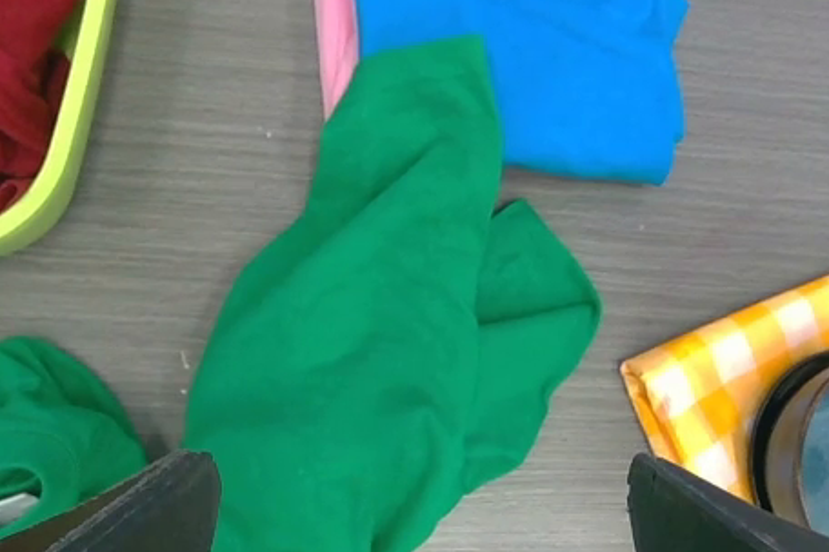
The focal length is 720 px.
[request] Depth estimate for the white tag at pixel column 13, row 507, please. Use cm.
[reply] Maybe 32.4 centimetres.
[request] How far does the white tag at pixel column 13, row 507 sit to either side of the jaws in cm?
[reply] 19.0 centimetres to the left or so.
[request] How far in the gripper's pointing direction does the orange-and-white checked cloth at pixel column 700, row 385 lie beyond the fingertips in cm?
[reply] 18.6 centimetres from the fingertips.
[request] How far left or right should I steer the arm to line up with the orange-and-white checked cloth at pixel column 700, row 385 in cm?
[reply] 16.2 centimetres to the right, roughly.
